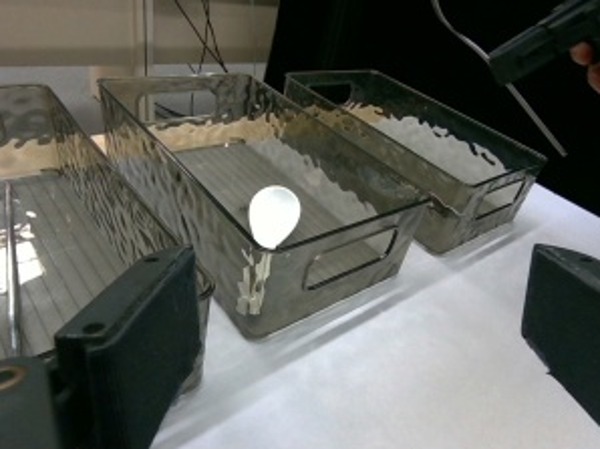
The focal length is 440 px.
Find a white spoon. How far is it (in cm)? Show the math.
Pixel: (272, 208)
Edge pixels: (250, 217), (298, 217)
Apparent span = 298 - 250 = 48 px
Real span ≈ 4.0 cm
Distance from the camera = focal length * real span / apparent span = 440 * 4.0 / 48 = 36.7 cm
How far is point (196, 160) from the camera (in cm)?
44.2
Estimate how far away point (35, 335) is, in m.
0.245
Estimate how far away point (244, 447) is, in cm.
22.4
